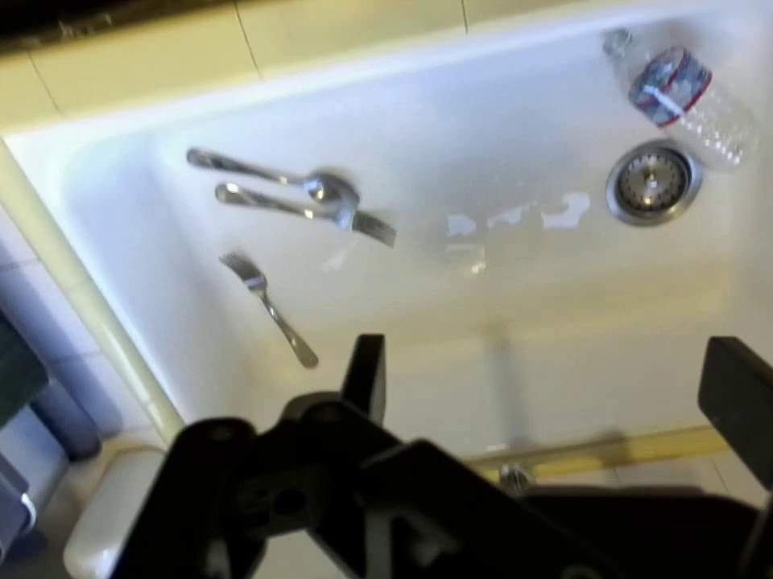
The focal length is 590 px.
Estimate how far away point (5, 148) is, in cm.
47.7
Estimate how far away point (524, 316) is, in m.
0.793
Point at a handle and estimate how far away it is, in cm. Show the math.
Location: (305, 355)
Endpoints: (262, 302), (315, 367)
Size in the image = √((315 - 262)² + (367 - 302)²) = 84 px
Real size ≈ 11.9 cm
Distance = focal length × real size / size in the image = 590 × 11.9 / 84 = 83.6 cm
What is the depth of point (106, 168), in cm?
56.9
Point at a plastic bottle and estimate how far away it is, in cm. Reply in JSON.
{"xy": [673, 93], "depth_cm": 59.1}
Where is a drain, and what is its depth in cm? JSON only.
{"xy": [655, 174], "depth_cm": 69.3}
